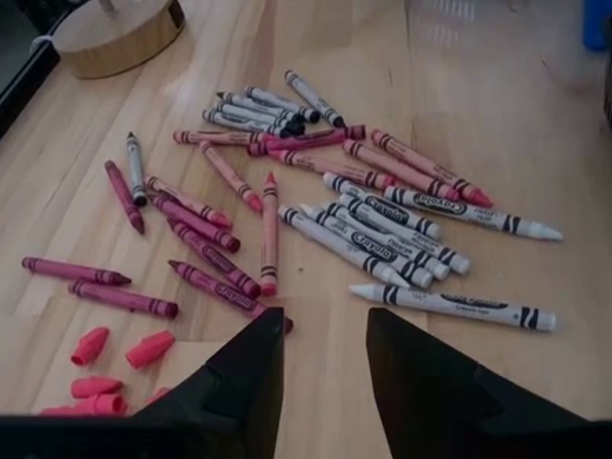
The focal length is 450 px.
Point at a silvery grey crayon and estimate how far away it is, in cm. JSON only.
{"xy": [524, 317], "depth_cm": 19.6}
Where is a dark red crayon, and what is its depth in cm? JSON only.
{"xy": [130, 302], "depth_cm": 25.7}
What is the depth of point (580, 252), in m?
0.212
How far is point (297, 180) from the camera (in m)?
0.291
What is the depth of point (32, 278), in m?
0.299
